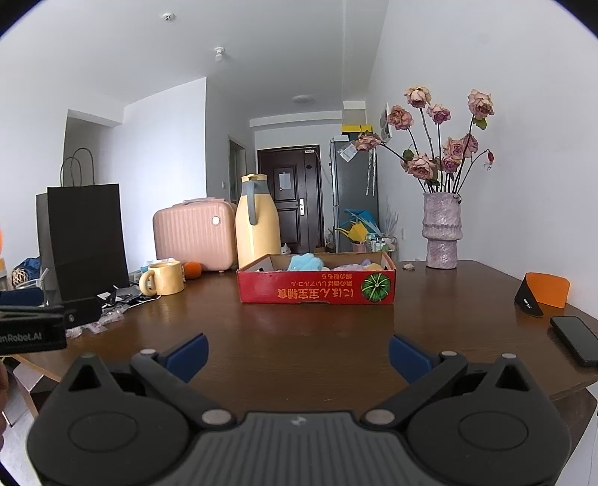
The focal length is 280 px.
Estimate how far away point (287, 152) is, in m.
4.914
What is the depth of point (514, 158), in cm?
58.9
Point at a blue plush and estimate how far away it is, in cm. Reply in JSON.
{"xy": [306, 262], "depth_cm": 63.2}
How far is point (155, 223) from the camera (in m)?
0.886
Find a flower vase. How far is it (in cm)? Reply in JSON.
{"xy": [443, 231], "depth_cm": 77.3}
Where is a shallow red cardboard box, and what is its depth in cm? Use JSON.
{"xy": [262, 284], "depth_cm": 58.7}
